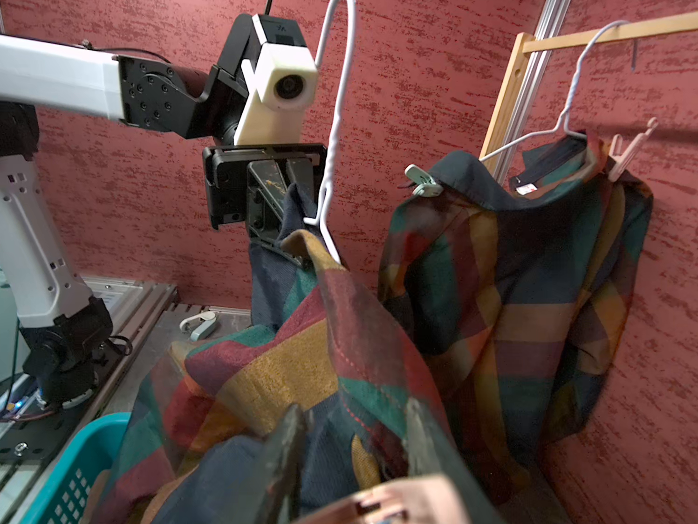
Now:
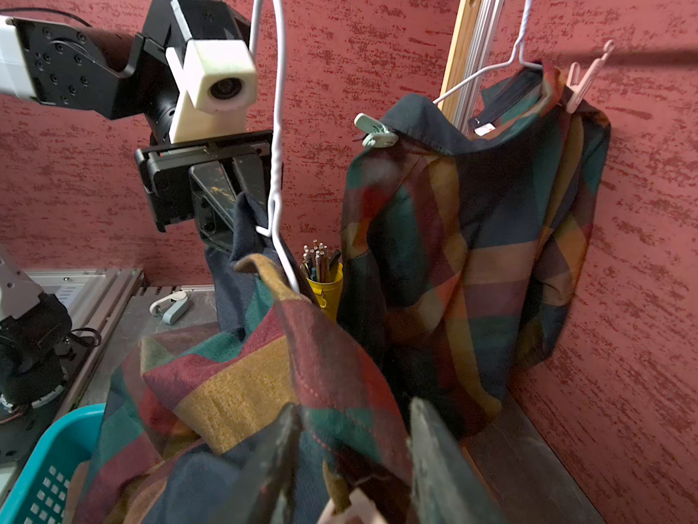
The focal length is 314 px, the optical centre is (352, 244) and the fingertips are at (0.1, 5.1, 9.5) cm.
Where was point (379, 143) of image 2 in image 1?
[427, 193]
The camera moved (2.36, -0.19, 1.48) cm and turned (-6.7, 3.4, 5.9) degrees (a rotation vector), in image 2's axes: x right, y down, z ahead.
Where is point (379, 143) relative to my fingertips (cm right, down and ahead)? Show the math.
In image 1: (427, 193)
Lens distortion: small
With the camera's turn undone = (427, 193) rotated by (6.7, -3.4, -5.9) degrees = (402, 149)
Disparity in x = 402 - 379 = 23 px
Pixels from centre = 402 - 352 = 50 px
Depth = (focal length · move right - pixels from centre · move ahead) / disparity = (314 · 2.36 - 50 · 1.48) / 23 = (741.04 - 74) / 23 = 667.04 / 23 = 29.0 cm
Right of the camera ≈ 2.5 cm
Down from the camera ≈ -8.7 cm
Offset = (right, down, depth) - fingertips = (2.5, -8.7, 29.0) - (0.1, 5.1, 9.5) = (2.4, -13.8, 19.5) cm
Is that point where the fingertips would close? no
